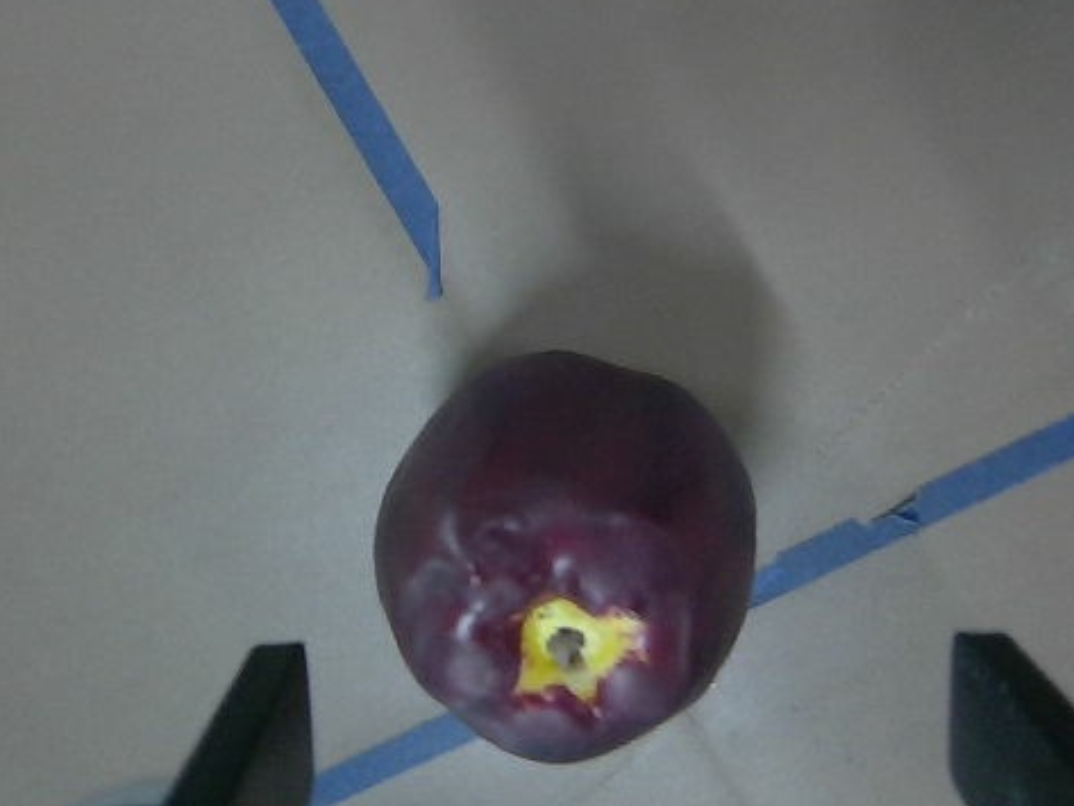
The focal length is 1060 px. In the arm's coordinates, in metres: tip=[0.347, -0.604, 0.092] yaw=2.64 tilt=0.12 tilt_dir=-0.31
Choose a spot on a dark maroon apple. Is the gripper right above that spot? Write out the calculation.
Dark maroon apple: at (564, 541)
Spot straight below the gripper: (628, 609)
Offset right in the image ≈ -0.011 m
Offset up in the image ≈ 0.011 m
Image right, in the arm's axes = (cos(yaw), sin(yaw)) = (cos(2.64), sin(2.64)) = (-0.877, 0.481)
Image up, in the arm's axes = (-sin(yaw), cos(yaw)) = (-0.481, -0.877)
Move = offset right × image right + offset up × image up = -0.011 × (-0.877, 0.481) + 0.011 × (-0.481, -0.877) = (0.004, -0.015) m
Goal = tip + move = (0.347, -0.604) + (0.004, -0.015) = (0.351, -0.619) m
Length of the move = √(0.004² + (-0.015)²) = 0.016 m
Lined up (within 0.02 m)? 0.016 < 0.02, so yes
